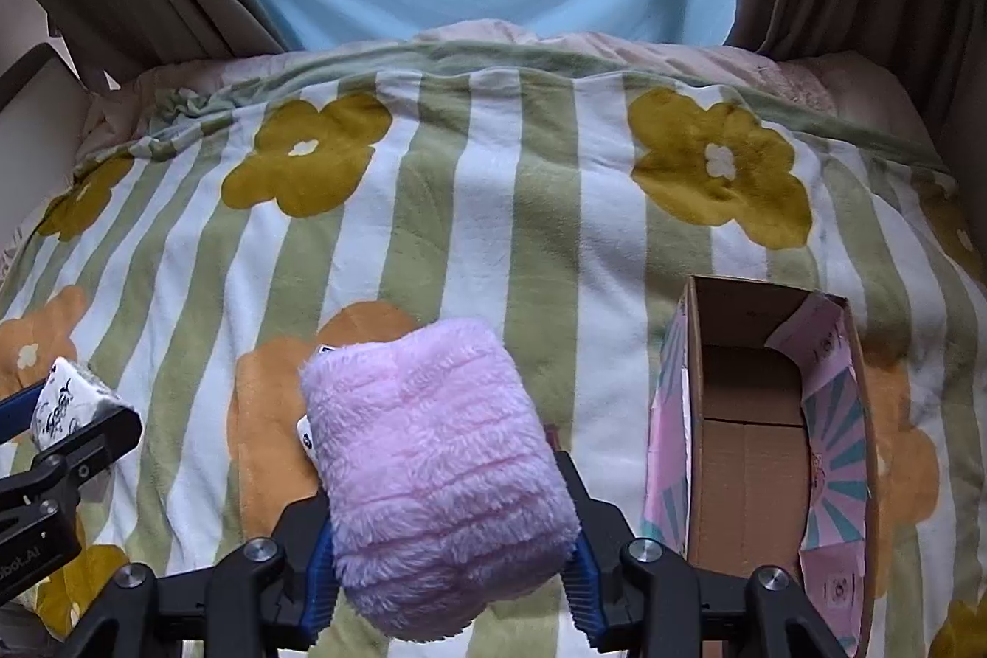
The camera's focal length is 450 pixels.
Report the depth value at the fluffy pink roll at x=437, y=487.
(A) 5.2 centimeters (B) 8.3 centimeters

B

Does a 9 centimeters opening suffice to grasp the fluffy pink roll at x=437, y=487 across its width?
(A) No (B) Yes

B

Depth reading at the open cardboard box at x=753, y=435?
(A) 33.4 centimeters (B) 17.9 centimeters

A

